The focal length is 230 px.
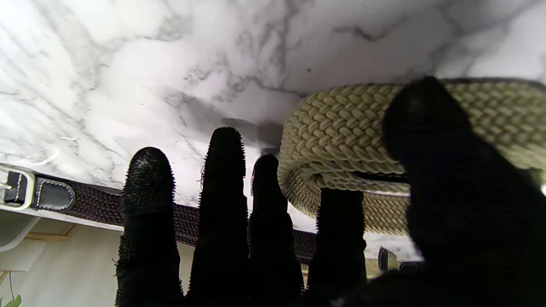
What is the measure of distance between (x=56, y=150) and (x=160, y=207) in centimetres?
14.0

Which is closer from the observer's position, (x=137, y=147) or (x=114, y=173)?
(x=137, y=147)

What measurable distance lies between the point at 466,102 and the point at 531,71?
0.025 metres

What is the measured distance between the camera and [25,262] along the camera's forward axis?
0.432 m

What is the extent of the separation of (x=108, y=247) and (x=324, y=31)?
1.923 ft

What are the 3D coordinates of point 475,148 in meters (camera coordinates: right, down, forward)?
(0.052, -0.002, 0.057)

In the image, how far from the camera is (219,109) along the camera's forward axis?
4.70 inches

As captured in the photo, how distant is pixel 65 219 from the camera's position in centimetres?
40.2

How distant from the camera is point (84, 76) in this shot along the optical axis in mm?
108

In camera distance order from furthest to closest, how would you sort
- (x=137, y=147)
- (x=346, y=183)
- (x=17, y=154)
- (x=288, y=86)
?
(x=17, y=154) → (x=137, y=147) → (x=346, y=183) → (x=288, y=86)

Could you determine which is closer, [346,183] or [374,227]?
[346,183]

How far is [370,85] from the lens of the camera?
0.095 meters

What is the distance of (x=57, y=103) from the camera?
128 millimetres

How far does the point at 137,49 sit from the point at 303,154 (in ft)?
0.257

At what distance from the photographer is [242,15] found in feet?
0.253

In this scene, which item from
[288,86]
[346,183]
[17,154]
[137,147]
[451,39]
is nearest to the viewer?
[451,39]

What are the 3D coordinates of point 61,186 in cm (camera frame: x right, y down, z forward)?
(-20.3, 2.9, 22.8)

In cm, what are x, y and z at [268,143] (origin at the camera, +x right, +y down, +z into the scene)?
(0.1, -0.7, 14.1)

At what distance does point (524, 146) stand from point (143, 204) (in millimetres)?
141

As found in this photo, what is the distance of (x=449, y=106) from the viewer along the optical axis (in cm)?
6.8

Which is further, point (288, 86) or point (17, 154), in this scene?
point (17, 154)

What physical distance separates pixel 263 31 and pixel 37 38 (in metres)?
0.092

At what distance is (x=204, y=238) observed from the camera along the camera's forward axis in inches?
3.48
